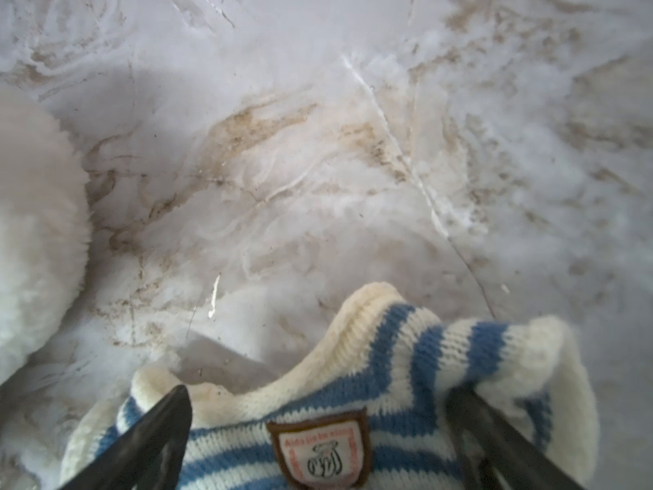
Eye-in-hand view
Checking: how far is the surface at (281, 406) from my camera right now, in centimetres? 10.0 cm
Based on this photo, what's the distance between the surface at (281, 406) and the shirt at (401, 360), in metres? 0.046 m
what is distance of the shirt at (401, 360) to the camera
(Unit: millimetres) 92 mm
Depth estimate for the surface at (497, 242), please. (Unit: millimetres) 102 mm
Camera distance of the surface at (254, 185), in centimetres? 12.8 cm
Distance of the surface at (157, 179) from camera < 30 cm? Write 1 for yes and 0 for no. 1
